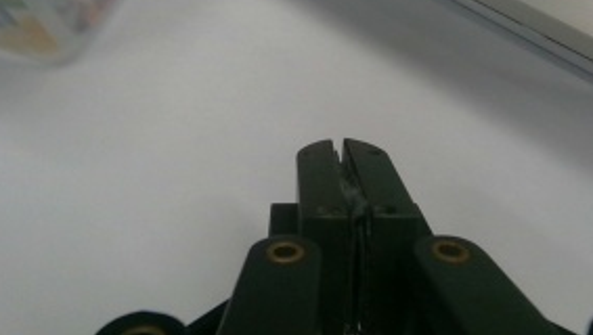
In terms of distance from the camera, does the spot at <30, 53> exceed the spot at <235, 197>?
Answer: yes
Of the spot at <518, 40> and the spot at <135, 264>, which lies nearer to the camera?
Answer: the spot at <135, 264>
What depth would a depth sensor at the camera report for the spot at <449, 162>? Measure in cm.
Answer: 16.5 centimetres
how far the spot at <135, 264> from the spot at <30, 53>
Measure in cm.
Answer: 11.1 centimetres
